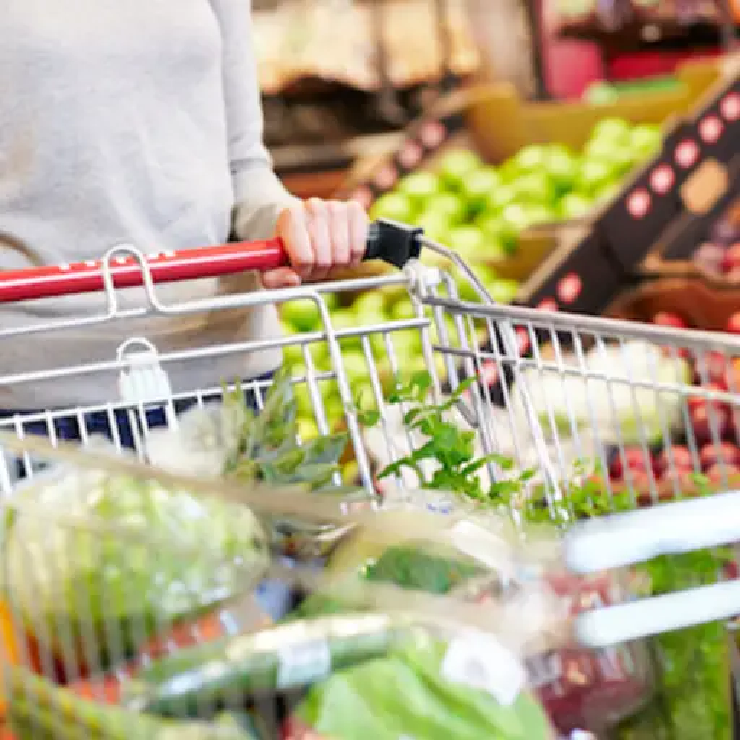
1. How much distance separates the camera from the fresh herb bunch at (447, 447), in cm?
about 250.7 cm
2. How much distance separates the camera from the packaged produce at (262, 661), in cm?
about 193.1 cm
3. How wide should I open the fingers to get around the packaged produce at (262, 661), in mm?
about 52 mm
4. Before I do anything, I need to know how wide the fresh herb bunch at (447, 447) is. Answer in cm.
about 13.1 cm
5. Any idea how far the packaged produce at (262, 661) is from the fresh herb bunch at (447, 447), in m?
about 0.627 m
